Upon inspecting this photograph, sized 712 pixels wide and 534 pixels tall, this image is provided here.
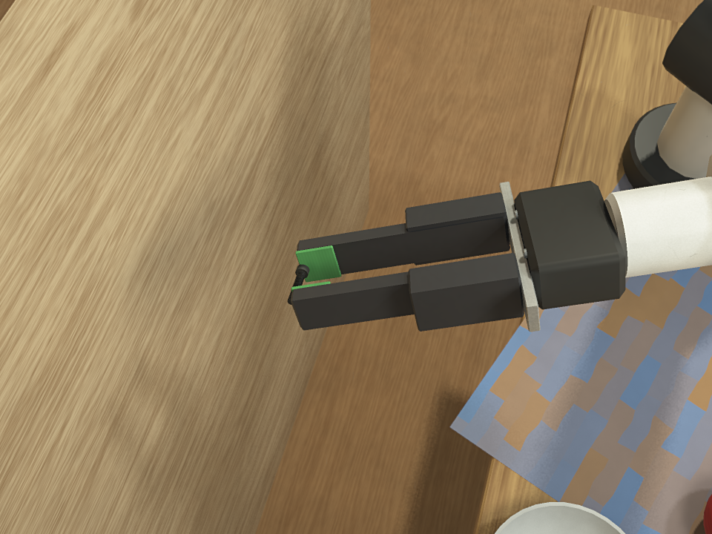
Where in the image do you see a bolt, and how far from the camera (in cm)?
[301,274], 44.8 cm

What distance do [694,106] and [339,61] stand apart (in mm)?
452

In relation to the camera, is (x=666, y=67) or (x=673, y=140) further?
(x=673, y=140)

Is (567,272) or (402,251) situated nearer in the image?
(567,272)

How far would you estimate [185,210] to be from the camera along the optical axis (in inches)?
24.46

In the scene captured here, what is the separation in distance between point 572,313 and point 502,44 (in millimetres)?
1172

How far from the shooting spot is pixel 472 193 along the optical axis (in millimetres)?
1591

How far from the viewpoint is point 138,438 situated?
2.129 ft

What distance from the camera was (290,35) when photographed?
0.771m

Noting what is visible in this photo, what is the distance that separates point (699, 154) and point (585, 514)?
0.377 metres

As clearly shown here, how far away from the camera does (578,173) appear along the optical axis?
2.778 ft

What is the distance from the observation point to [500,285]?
1.285 ft

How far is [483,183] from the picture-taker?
63.09 inches

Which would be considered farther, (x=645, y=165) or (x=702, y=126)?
(x=645, y=165)

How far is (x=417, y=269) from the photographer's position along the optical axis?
40.9cm

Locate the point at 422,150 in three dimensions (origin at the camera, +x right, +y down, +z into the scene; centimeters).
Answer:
(14.3, -25.0, 164.4)

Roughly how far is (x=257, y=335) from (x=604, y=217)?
614mm

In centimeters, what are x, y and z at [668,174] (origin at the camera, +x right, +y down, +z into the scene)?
(32.9, -9.7, 80.2)
